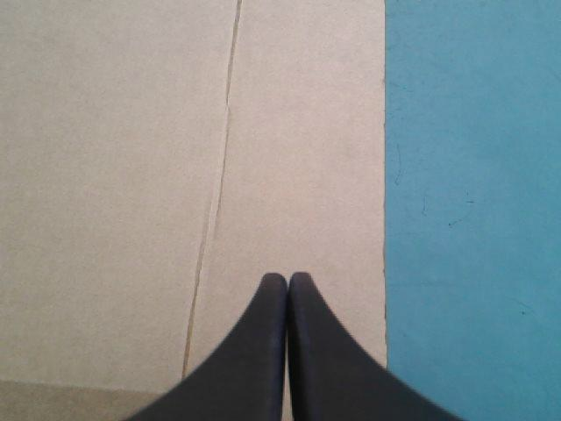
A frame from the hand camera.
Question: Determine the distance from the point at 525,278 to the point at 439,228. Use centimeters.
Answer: Roughly 5.0 centimeters.

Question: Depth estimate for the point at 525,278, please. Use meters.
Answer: Somewhere near 0.232 meters.

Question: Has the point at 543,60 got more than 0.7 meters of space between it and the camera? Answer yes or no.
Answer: No

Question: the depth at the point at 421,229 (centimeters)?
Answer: Depth: 24.3 centimeters.

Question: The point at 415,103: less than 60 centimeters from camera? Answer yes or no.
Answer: Yes

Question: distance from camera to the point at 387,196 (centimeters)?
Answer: Maybe 25.0 centimeters.

